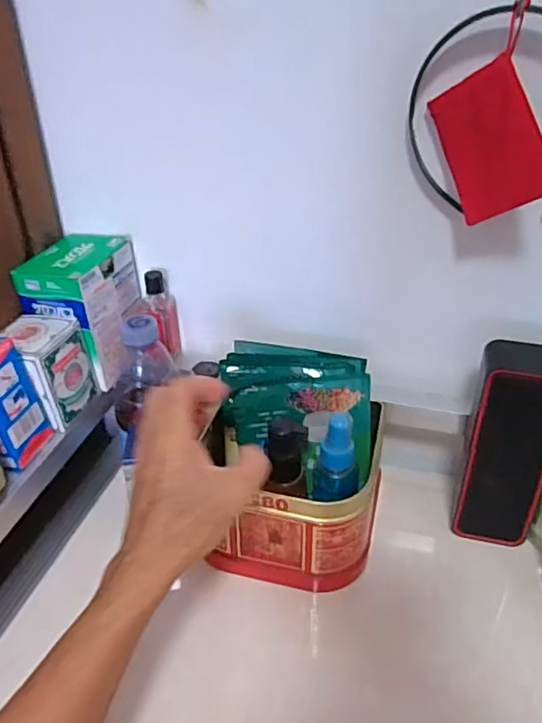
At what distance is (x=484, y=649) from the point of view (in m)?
0.433

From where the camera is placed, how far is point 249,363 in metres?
0.500

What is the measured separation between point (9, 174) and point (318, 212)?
0.830ft

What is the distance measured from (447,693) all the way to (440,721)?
0.068ft

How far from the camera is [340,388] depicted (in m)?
0.477

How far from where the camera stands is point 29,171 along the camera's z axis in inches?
19.39

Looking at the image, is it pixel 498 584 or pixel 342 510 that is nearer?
pixel 342 510

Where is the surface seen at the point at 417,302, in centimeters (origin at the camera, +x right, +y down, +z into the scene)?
(12.7, -5.1, 48.8)

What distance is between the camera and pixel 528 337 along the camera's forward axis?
48.1cm

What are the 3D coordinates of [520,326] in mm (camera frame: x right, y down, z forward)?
(214, -30, 481)

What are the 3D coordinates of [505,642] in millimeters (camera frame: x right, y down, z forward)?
(177, 211, 435)

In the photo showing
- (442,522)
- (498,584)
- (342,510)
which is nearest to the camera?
(342,510)

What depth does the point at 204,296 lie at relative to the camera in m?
0.549

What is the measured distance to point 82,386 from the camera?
0.501m

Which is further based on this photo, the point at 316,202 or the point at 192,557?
the point at 316,202

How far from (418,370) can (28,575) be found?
0.370m

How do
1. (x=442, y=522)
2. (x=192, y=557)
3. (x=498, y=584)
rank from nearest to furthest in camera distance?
(x=192, y=557), (x=498, y=584), (x=442, y=522)

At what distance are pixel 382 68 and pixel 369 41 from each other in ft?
0.067

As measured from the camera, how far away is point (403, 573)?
1.592ft

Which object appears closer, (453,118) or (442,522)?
(453,118)

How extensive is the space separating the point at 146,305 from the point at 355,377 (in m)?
0.216

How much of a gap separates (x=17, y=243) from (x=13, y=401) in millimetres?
141

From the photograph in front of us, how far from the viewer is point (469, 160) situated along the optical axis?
0.392m
